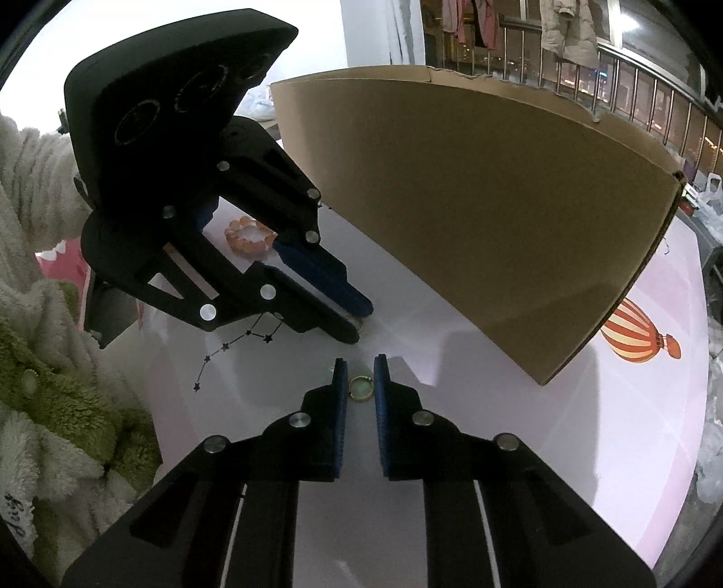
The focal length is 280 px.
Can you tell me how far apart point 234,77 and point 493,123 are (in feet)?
0.314

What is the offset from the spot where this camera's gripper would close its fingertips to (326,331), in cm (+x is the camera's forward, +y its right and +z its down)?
(0.5, -1.6, -2.2)

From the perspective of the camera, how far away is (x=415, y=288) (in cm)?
16.2

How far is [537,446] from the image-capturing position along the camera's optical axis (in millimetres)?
95

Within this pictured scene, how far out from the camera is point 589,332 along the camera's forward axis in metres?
0.076

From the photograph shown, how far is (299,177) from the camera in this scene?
0.140 m

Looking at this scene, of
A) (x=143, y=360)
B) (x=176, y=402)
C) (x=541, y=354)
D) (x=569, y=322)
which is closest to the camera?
(x=569, y=322)

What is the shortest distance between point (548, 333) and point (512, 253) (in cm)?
3.7

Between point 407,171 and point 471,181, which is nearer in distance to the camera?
point 471,181

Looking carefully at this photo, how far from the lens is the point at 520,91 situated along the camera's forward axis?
0.186 m

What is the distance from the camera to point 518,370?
121 mm

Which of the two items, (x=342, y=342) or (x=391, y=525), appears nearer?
(x=391, y=525)

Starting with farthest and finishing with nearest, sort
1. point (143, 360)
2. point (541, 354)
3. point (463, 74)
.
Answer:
point (463, 74) → point (143, 360) → point (541, 354)

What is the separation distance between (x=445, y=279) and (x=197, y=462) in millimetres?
138

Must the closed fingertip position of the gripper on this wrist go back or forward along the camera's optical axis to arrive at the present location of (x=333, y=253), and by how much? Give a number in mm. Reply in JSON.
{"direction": "forward", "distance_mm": 62}

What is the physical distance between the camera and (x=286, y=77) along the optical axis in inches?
45.62

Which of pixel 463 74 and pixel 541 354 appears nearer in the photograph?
pixel 541 354

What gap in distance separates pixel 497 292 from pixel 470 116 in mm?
75

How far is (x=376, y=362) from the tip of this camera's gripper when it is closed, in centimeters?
1.7

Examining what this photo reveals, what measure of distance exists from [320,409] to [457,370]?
0.239 feet

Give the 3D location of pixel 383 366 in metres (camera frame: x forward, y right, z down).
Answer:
(0.112, 0.011, 0.027)

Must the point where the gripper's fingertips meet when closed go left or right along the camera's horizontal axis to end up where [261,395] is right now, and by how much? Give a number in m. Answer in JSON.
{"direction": "left", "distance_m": 0.049}

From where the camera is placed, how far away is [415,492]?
9.3 centimetres

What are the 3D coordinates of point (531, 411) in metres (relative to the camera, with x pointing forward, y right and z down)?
(0.106, 0.083, 0.052)

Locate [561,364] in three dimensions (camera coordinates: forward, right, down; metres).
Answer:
(0.096, 0.089, 0.028)

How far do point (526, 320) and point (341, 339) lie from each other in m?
0.088

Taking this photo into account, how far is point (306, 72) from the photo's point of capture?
42.52 inches
